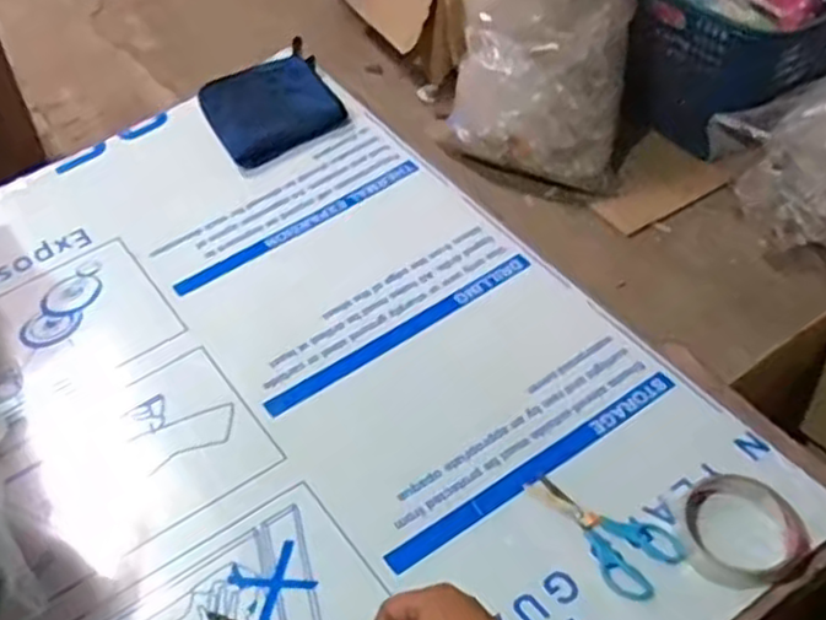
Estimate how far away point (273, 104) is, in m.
0.96
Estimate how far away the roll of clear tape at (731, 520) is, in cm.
62.7
